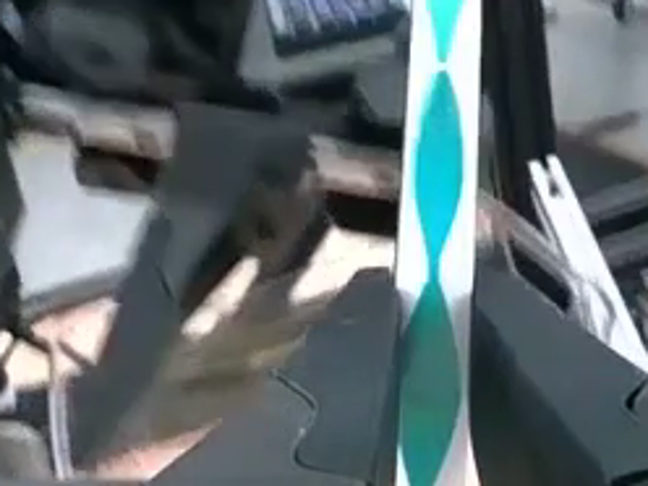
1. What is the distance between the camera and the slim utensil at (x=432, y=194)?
Approximately 92 millimeters.
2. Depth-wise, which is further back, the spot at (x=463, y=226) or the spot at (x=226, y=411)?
The spot at (x=226, y=411).
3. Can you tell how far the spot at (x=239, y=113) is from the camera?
Approximately 186 millimeters.
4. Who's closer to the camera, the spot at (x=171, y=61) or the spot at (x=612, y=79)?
The spot at (x=171, y=61).
